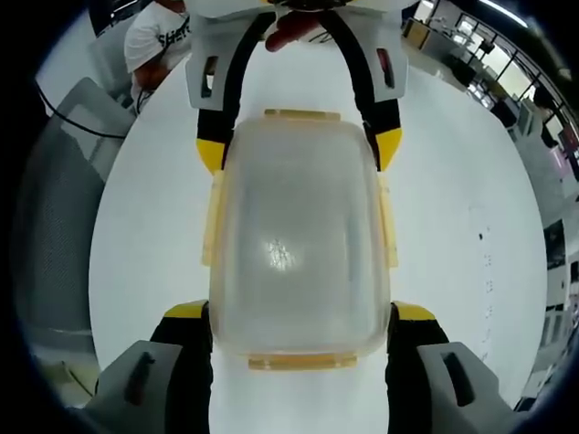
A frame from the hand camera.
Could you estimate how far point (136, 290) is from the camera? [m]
About 0.16 m
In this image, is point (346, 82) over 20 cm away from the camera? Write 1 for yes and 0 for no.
1
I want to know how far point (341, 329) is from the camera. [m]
About 0.10 m
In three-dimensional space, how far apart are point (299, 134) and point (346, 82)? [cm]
About 24 cm
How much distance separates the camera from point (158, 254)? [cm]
About 17 cm
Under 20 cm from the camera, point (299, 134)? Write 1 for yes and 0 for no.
1
